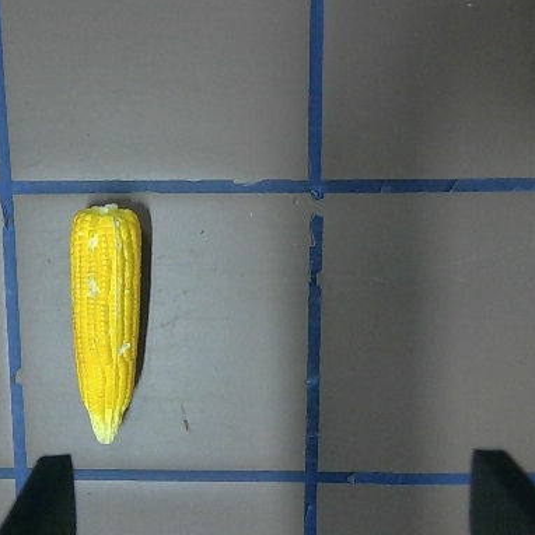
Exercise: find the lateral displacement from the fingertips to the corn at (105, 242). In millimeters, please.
left: 95 mm
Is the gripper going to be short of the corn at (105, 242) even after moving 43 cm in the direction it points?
no
